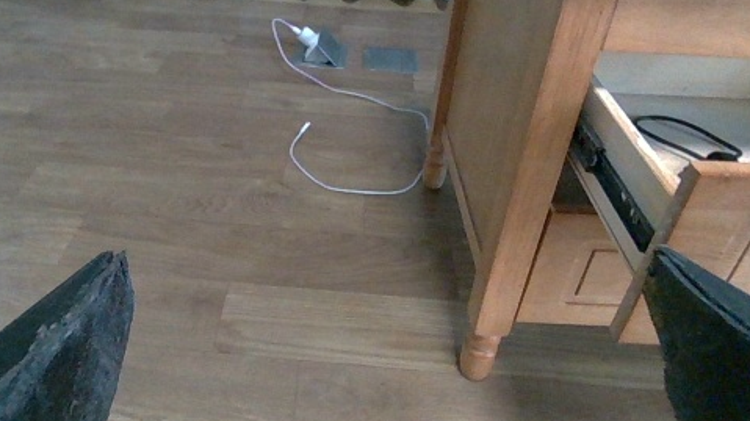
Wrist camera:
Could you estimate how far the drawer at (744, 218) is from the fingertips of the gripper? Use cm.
34.2 cm
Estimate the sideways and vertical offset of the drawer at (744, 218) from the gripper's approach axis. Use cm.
23.4 cm to the right and 13.9 cm down
